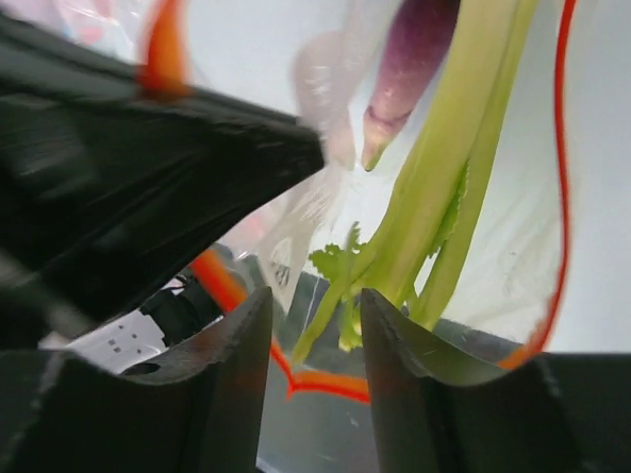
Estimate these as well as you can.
Input: Where along the depth axis is the surface at (311, 420), counting from the camera?
Output: Roughly 61.6 centimetres.
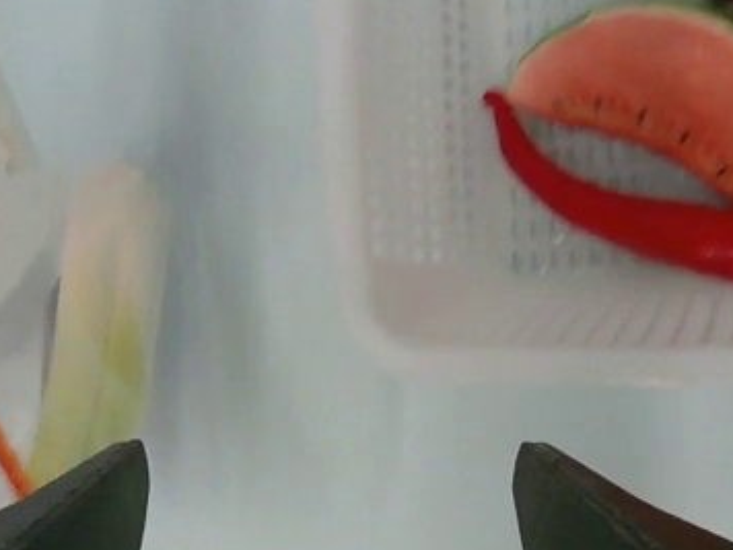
Input: Where along the depth axis is the surface at (591, 73), counting from the camera?
Output: Roughly 39.0 centimetres.
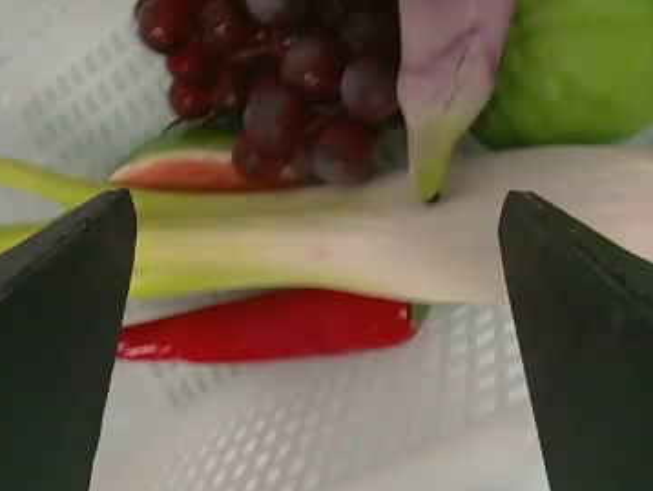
Input: Where along the depth axis is the surface at (190, 384), counting from the camera?
Output: Roughly 34.3 centimetres.
